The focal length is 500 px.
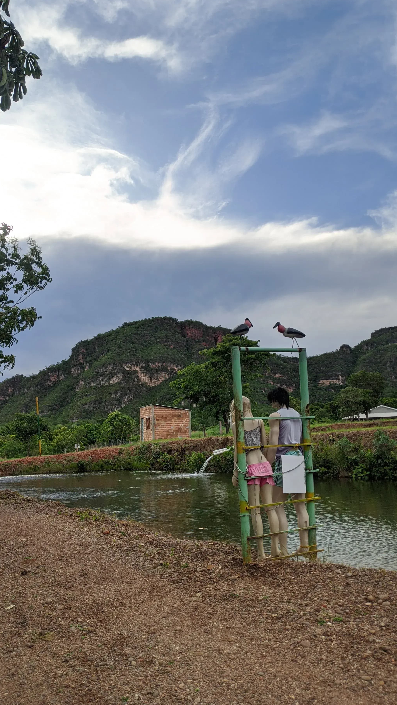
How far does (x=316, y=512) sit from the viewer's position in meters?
12.4

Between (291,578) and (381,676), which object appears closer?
(381,676)

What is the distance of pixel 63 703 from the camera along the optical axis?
2.88 meters

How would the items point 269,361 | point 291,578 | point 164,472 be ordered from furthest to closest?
point 269,361
point 164,472
point 291,578

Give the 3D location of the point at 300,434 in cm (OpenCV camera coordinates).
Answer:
(121, 98, 592)

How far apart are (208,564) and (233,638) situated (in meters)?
2.08

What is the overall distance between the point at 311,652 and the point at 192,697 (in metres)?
0.92

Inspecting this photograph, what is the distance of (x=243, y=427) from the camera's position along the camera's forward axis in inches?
220

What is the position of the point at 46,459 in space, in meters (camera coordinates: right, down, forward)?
(-11.28, 7.97, 36.76)

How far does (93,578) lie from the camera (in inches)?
220

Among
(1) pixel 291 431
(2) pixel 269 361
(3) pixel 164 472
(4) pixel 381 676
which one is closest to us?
(4) pixel 381 676

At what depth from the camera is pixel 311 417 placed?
5.75m

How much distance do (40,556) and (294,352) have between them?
4421mm

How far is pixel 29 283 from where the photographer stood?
52.4ft

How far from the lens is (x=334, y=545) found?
27.3ft

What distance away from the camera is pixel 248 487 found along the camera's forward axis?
5920mm

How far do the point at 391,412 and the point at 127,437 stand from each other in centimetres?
3009

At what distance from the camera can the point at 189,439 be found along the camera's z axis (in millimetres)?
34590

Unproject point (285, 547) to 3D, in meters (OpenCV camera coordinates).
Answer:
(1.02, 2.28, 5.80)

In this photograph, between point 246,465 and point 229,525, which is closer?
point 246,465

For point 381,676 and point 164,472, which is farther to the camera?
point 164,472

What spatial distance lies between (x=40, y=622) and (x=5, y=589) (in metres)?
1.18

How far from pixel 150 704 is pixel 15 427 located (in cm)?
4898
